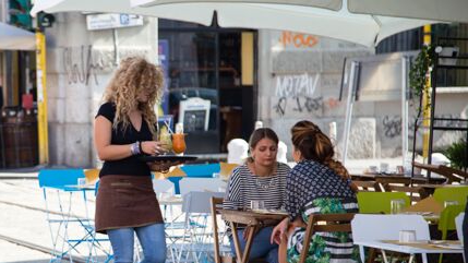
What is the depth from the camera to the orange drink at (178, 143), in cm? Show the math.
Opposite edges: (178, 132), (179, 153)
True span parallel to the image plane ≈ 13.8 cm
Span in pixels = √((179 − 178)² + (153 − 132)²) = 21 px
Focal length ≈ 2690 px
Distance from the camera = focal length × true span / span in pixels = 2690 × 13.8 / 21 = 1767.7 cm
